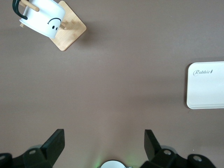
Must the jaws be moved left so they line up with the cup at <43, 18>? Yes.
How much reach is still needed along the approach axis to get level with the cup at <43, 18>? Around 7.8 inches forward.
